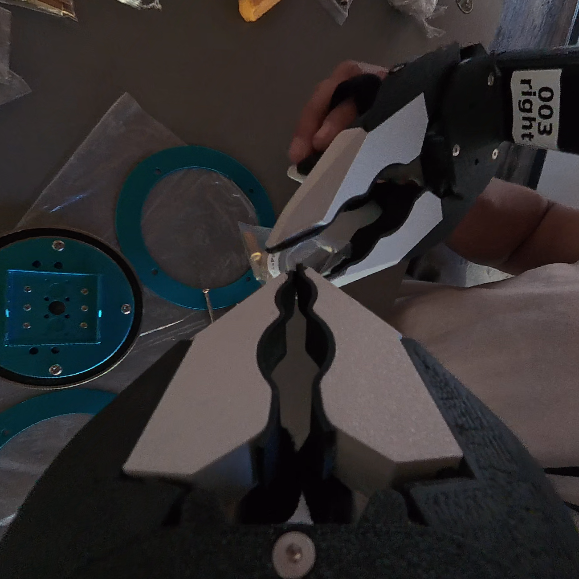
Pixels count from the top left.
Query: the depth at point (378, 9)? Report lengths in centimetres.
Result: 37.0 centimetres.
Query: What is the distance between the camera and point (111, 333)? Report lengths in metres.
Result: 0.225 metres.
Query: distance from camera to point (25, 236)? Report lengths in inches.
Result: 8.2 inches.
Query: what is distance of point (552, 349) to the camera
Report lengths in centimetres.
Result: 28.4 centimetres.
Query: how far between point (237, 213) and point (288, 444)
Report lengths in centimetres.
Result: 19.8 centimetres.
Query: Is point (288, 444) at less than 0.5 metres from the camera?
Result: Yes.
